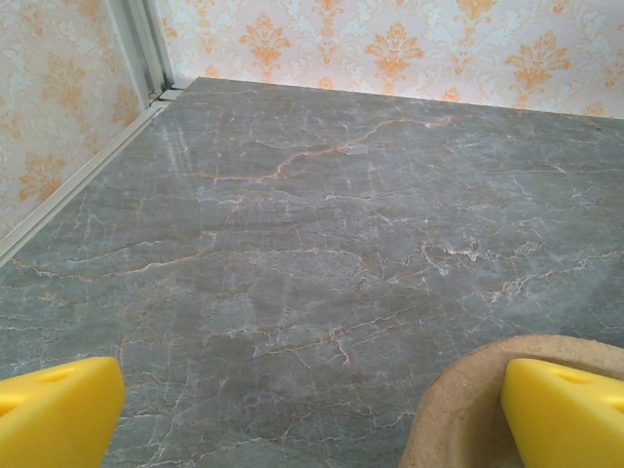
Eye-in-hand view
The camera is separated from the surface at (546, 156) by 328 millimetres.
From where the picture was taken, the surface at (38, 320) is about 220 millimetres away.
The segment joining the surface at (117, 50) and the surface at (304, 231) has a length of 338 millimetres.
